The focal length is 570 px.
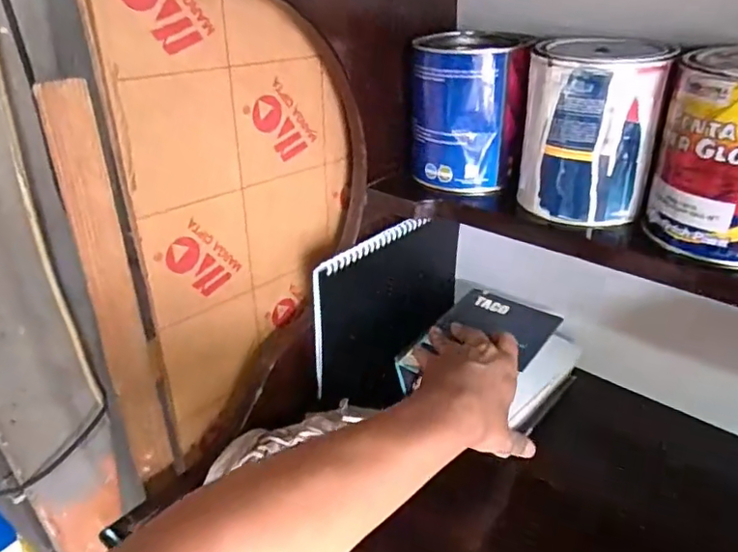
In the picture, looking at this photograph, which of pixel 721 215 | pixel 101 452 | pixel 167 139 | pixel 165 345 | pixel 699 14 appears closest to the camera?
pixel 721 215

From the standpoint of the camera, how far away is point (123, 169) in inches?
16.37

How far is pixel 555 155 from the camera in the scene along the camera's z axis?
451mm

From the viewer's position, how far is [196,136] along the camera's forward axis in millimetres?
451

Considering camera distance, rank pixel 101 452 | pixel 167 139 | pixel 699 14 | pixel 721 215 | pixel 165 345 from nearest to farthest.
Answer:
pixel 721 215, pixel 167 139, pixel 165 345, pixel 699 14, pixel 101 452

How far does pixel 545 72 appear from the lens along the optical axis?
1.437 feet

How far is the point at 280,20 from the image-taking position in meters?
0.47

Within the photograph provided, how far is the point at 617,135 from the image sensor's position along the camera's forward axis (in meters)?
0.43

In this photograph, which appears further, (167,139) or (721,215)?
(167,139)

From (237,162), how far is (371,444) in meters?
0.26

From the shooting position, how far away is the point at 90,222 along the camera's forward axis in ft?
1.34

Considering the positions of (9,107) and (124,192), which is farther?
(9,107)

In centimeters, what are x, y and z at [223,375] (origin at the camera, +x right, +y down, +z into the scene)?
(-13.9, 9.6, 54.8)

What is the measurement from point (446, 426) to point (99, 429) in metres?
0.43

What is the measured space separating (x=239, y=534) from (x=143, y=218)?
0.809ft

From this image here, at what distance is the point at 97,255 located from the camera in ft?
1.37

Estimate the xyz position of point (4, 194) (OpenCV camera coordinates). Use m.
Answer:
(-0.330, -0.074, 0.518)

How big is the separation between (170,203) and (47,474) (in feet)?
1.23

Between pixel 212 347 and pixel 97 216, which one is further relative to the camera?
pixel 212 347

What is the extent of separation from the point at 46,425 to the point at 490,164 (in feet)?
1.75

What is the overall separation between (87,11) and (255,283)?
10.24 inches

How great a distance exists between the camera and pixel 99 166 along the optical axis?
40.3 centimetres

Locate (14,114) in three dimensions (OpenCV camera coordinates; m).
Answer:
(-0.306, -0.139, 0.492)
